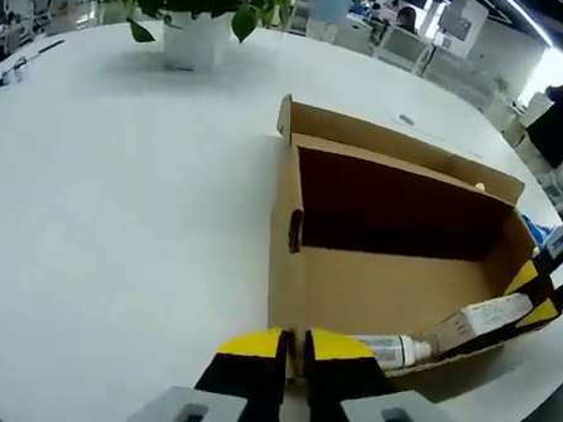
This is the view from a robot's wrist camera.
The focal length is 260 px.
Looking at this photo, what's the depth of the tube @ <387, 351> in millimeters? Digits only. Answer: 159
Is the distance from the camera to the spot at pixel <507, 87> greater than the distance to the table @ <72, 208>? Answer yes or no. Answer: Yes
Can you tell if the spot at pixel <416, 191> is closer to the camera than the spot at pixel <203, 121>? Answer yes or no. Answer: Yes
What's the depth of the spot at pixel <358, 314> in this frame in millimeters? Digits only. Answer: 204
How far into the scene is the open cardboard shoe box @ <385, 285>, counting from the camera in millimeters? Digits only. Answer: 229
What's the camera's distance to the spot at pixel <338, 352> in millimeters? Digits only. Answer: 85
